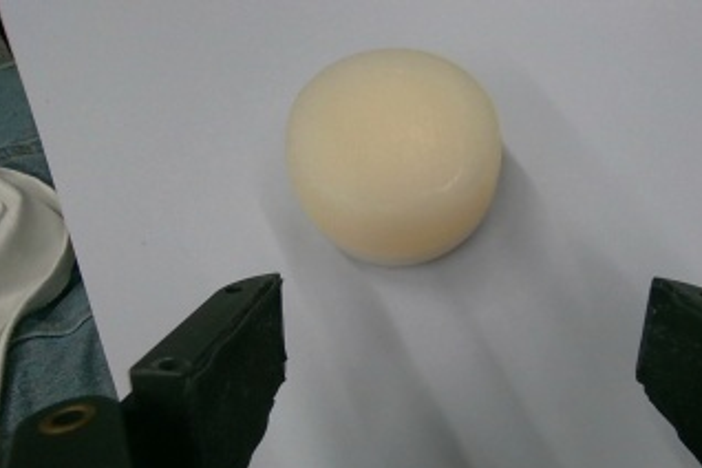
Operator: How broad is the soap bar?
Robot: About 0.061 meters across.
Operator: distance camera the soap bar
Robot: Estimated at 0.131 meters.
